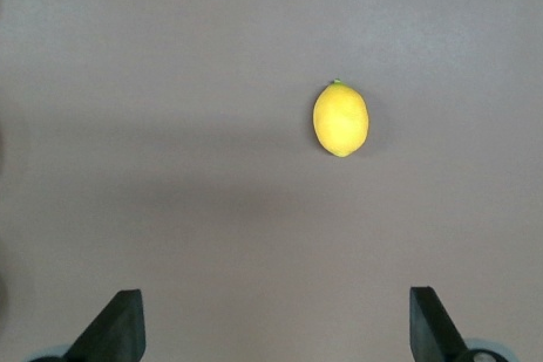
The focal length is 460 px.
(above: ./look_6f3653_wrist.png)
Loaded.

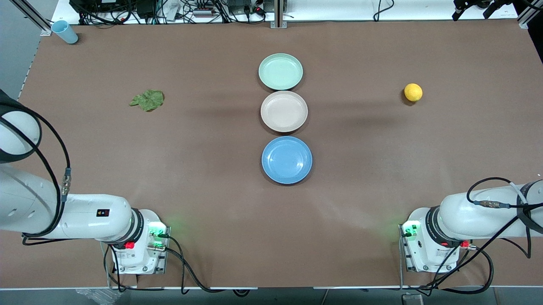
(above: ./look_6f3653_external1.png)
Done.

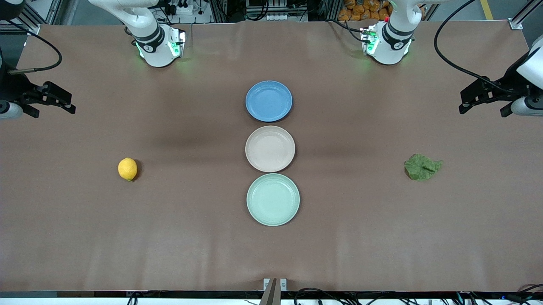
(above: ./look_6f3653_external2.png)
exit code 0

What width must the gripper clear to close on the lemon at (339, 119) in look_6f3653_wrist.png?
Maybe 7.5 cm.
